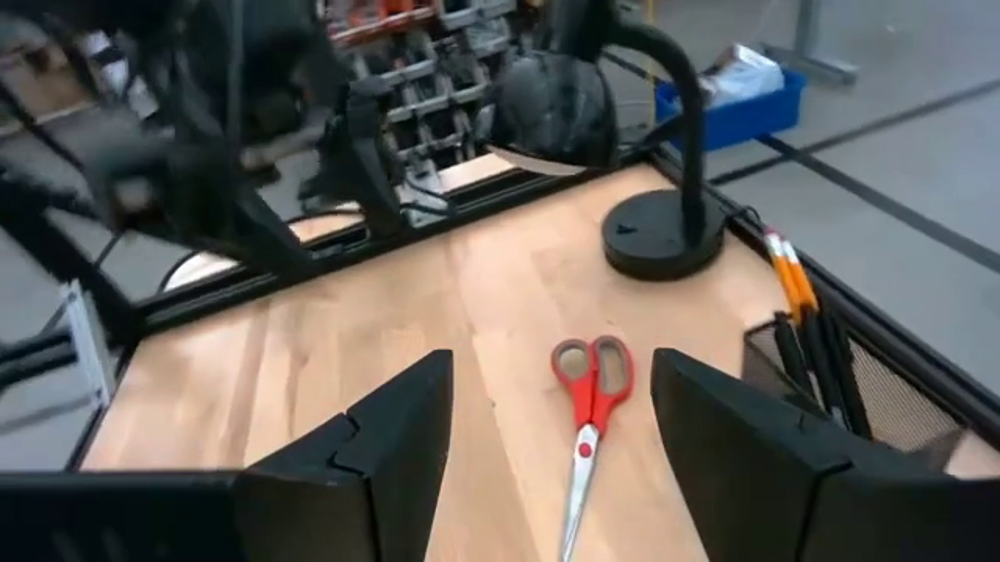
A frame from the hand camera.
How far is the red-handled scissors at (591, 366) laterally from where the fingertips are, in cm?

6.5 centimeters to the right.

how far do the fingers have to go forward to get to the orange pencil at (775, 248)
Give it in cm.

20.6 centimeters.

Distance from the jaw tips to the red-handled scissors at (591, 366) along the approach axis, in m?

0.284 meters ahead.

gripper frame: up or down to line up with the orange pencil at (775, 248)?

The gripper should go down.

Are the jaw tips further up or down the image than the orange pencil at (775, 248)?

In the image, the jaw tips appear further down.

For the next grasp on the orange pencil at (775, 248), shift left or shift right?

My answer: right.

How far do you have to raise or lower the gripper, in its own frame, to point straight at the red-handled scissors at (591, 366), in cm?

It's 16.2 centimeters down.

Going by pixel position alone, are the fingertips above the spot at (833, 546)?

Yes.

